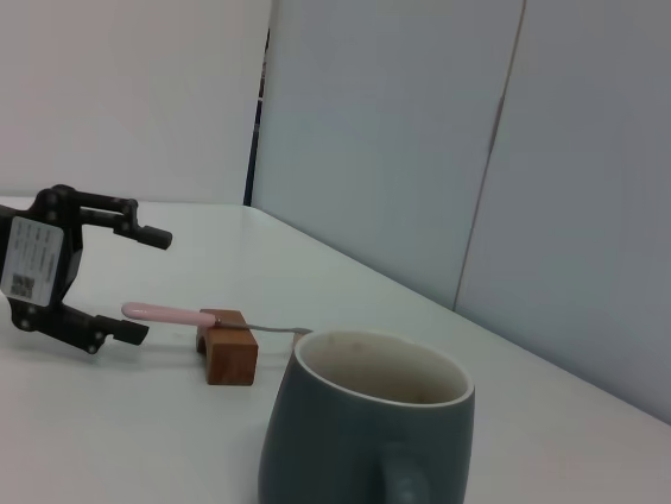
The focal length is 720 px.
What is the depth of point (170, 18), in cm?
84.7
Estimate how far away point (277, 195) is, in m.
0.94
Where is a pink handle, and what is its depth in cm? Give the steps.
Position in the image: (140, 312)
Opposite edges: (122, 309), (215, 320)
Apparent size = √((215 - 122)² + (320 - 309)²) = 94 px
True size ≈ 6.0 cm
Depth = focal length × true size / apparent size = 720 × 6.0 / 94 = 46.0 cm
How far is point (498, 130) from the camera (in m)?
0.64
